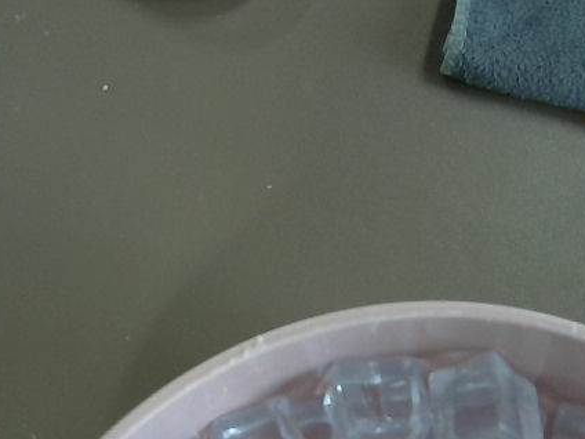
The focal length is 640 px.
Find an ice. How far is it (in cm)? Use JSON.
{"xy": [489, 421], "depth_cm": 15.7}
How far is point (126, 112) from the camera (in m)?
0.247
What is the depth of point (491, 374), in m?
0.158
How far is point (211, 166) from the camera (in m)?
0.245
